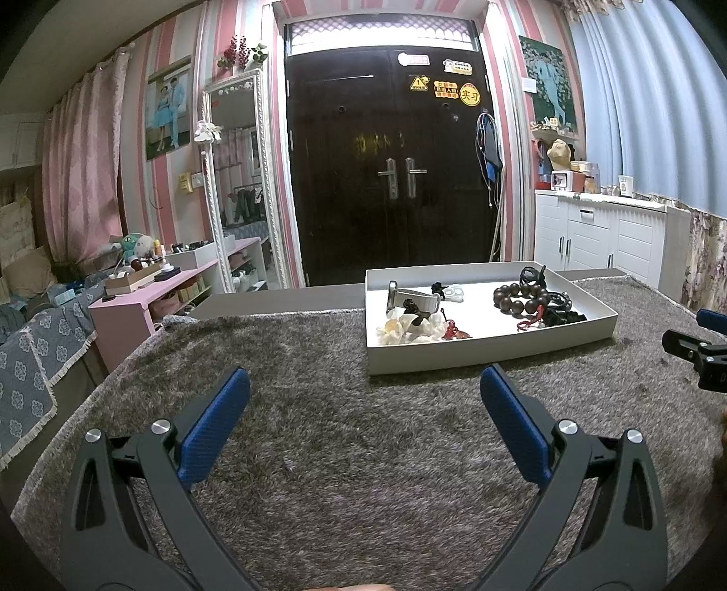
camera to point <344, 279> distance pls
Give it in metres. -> 2.004 meters
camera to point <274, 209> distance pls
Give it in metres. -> 1.498 meters
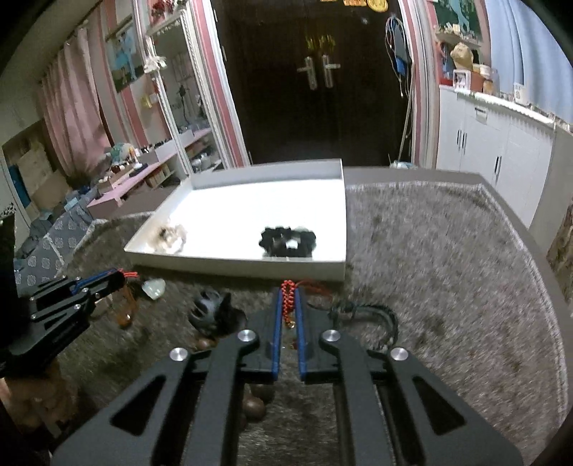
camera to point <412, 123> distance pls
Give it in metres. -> 1.408 meters
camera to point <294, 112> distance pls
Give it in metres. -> 1.582 meters
